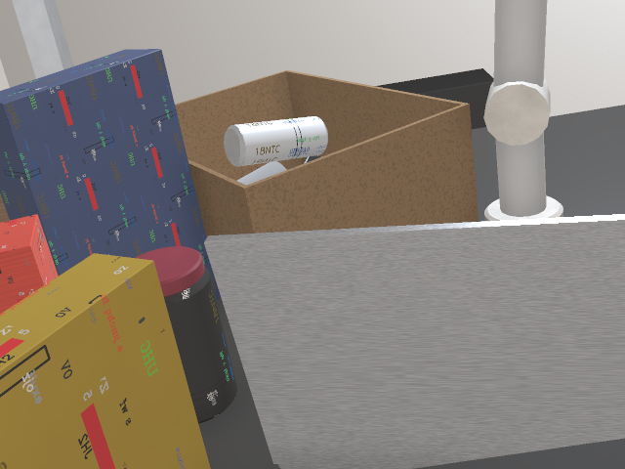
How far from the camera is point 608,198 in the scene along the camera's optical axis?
100.0 cm

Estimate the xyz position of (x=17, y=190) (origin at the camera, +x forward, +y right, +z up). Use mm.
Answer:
(723, -275, 41)

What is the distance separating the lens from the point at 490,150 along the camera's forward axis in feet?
4.03

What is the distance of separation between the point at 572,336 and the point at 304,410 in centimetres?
20.6

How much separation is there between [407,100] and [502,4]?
0.19 m

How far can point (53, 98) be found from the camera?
711 mm

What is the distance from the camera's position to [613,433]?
0.54m

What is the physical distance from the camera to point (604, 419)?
0.53 meters

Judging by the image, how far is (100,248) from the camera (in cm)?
77.6

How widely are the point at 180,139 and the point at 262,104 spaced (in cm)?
37.3

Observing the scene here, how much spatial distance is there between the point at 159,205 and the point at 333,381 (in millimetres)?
348

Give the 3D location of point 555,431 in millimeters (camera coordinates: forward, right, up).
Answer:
(549, 171, -139)

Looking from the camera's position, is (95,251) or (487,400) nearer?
(487,400)

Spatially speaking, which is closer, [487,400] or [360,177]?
[487,400]

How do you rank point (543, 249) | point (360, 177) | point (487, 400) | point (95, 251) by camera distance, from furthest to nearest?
point (360, 177), point (95, 251), point (487, 400), point (543, 249)

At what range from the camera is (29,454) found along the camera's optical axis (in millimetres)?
462

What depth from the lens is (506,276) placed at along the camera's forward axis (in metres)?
0.48
